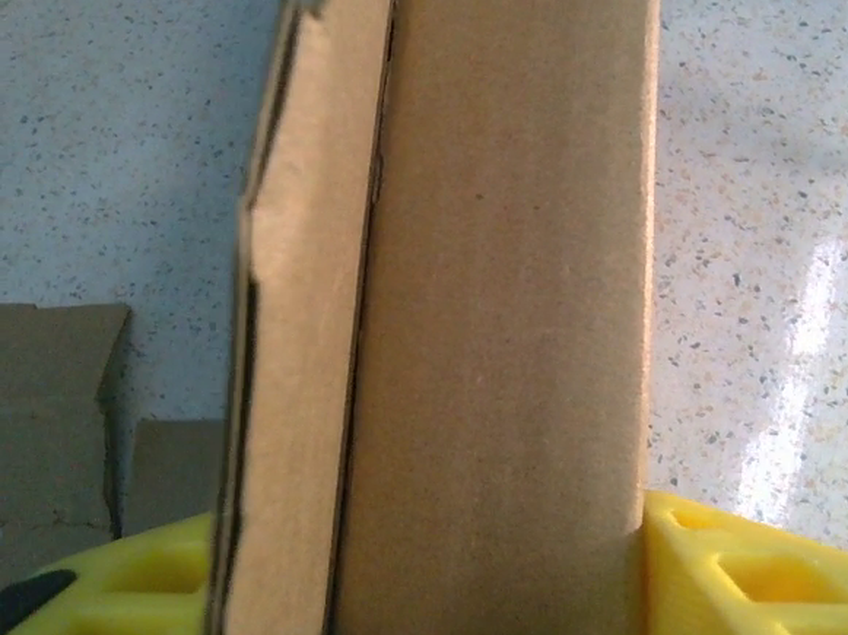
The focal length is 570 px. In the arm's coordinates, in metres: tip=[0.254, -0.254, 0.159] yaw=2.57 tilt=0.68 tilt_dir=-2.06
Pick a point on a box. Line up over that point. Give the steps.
Box: at (432, 495)
Where the gripper would land: (474, 520)
Gap right in the picture: about -0.004 m
Gap up in the picture: about 0.006 m
Picture right, in the arm's axes = (cos(yaw), sin(yaw)) = (cos(2.57), sin(2.57)) = (-0.841, 0.541)
Picture up, in the arm's axes = (-sin(yaw), cos(yaw)) = (-0.541, -0.841)
Move = gap right * picture right + gap up * picture up = -0.004 * (-0.841, 0.541) + 0.006 * (-0.541, -0.841) = (0.000, -0.007) m
New position = tip + move = (0.254, -0.254) + (0.000, -0.007) = (0.254, -0.261) m
Length of the move = sqrt(0.000^2 + (-0.007)^2) = 0.007 m
Lined up to begin with (within 0.02 m)? 0.007 < 0.02, so yes
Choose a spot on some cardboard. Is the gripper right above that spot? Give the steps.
Cardboard: at (177, 454)
Where the gripper would land: (474, 520)
Gap right in the picture: about -0.140 m
Gap up in the picture: about 0.003 m
Picture right, in the arm's axes = (cos(yaw), sin(yaw)) = (cos(2.57), sin(2.57)) = (-0.841, 0.541)
Picture up, in the arm's axes = (-sin(yaw), cos(yaw)) = (-0.541, -0.841)
Move = gap right * picture right + gap up * picture up = -0.140 * (-0.841, 0.541) + 0.003 * (-0.541, -0.841) = (0.116, -0.078) m
New position = tip + move = (0.254, -0.254) + (0.116, -0.078) = (0.370, -0.332) m
Length of the move = sqrt(0.116^2 + (-0.078)^2) = 0.140 m
Lined up (within 0.02 m)? 0.140 >= 0.02, so no
